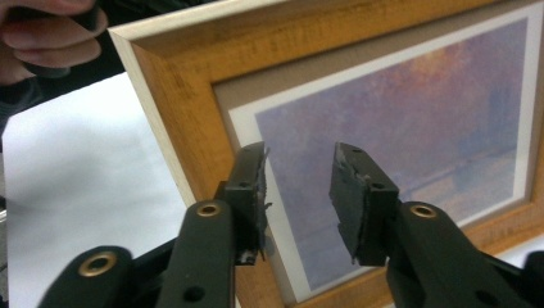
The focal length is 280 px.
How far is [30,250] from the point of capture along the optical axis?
25.7 centimetres

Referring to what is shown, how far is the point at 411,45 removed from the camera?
5.77 inches

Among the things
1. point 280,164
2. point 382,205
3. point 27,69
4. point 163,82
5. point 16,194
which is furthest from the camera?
point 16,194

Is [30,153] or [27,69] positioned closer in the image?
[27,69]

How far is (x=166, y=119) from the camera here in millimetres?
96

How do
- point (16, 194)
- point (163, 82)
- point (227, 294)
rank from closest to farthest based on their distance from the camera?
point (227, 294) → point (163, 82) → point (16, 194)

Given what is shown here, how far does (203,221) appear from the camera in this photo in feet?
0.215

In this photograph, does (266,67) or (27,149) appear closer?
(266,67)

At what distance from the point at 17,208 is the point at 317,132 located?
1.114 feet

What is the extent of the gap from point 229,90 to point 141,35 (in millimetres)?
34

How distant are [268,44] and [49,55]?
0.143 meters

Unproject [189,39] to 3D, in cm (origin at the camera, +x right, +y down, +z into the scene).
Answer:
(-2.6, -3.7, 8.8)

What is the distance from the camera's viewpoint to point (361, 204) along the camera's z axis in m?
0.077

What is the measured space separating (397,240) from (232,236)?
4.1 centimetres

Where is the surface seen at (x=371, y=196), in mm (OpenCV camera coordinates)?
(26, 11, 73)

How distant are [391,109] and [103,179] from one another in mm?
303

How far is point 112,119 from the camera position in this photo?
384 millimetres

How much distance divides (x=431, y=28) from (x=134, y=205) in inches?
11.23

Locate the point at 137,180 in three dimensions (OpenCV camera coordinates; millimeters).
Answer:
(-145, 28, 302)

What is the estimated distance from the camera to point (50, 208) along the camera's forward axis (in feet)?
0.948

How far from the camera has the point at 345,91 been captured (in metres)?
0.137

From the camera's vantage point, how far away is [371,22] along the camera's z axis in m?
0.135

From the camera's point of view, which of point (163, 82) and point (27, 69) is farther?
point (27, 69)
